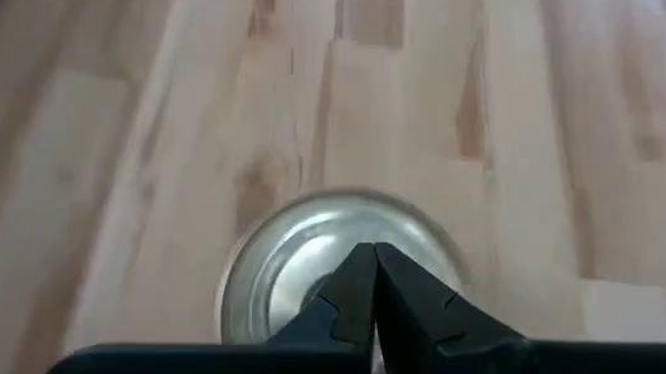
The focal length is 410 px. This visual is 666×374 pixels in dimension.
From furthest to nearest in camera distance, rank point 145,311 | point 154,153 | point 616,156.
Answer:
point 616,156 → point 154,153 → point 145,311

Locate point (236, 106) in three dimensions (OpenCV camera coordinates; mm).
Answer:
(-49, -41, 208)

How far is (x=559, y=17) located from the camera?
0.257m

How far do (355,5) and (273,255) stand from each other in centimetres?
15.7

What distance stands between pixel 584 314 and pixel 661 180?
0.094 m

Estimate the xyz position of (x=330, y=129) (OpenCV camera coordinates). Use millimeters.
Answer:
(-1, -29, 208)

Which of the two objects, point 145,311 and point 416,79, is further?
point 416,79

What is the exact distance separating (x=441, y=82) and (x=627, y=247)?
0.126 meters

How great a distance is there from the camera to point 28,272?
168 mm

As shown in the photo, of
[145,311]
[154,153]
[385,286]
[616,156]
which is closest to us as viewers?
[385,286]

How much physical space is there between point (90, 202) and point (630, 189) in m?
0.266

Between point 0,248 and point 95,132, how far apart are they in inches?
2.46

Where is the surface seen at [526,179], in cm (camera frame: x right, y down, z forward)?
(10.0, -0.4, 20.8)

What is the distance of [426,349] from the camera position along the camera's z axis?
61 mm

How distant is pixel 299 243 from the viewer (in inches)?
7.16

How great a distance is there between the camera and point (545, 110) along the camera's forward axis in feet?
0.742

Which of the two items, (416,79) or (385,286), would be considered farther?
(416,79)

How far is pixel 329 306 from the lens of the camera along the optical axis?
6.9cm

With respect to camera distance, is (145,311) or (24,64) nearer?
(145,311)

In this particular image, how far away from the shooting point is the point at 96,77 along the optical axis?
0.207 metres

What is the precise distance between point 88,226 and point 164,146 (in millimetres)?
48

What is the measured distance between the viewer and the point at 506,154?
0.212 metres

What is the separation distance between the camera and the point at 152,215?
18.2cm
